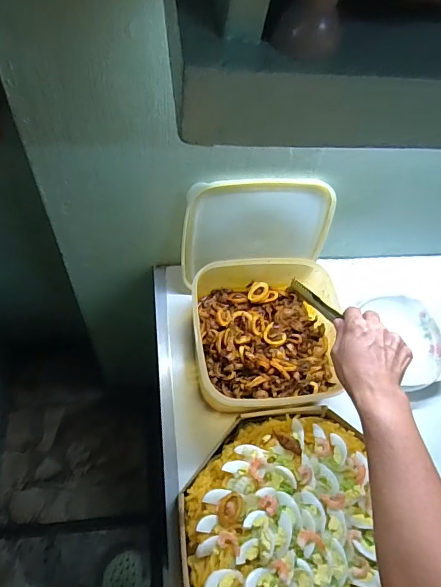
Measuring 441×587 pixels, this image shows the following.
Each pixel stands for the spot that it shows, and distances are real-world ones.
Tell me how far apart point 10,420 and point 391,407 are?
1.106m

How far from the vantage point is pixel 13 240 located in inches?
43.83

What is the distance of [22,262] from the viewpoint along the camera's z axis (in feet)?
3.774

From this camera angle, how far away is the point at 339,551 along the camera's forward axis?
50.8 cm

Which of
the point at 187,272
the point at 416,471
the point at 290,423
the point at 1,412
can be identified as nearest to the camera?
the point at 416,471

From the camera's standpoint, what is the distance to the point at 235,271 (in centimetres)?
67.5

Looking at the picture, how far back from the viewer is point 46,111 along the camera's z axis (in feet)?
1.405

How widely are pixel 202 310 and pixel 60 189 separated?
0.885 feet

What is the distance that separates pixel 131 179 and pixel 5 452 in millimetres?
997

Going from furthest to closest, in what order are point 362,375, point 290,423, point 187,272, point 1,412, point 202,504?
point 1,412 → point 187,272 → point 290,423 → point 202,504 → point 362,375

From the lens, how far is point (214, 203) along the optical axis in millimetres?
575

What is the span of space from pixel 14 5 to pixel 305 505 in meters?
0.597

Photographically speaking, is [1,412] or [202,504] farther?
[1,412]

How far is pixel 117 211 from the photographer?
0.581 meters

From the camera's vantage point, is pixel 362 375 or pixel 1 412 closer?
pixel 362 375

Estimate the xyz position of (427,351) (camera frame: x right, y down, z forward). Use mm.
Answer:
(335, 94, 699)

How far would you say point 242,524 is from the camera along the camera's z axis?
507mm

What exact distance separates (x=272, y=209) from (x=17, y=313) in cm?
86.9

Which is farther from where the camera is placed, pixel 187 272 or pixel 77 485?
pixel 77 485

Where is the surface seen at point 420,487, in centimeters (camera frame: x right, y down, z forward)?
(17.3, 16.8, 37.1)

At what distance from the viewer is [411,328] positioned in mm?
722

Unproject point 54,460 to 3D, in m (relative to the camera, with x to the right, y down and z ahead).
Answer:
(-0.475, 0.479, 1.195)

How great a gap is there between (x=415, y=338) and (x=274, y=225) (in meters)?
0.311
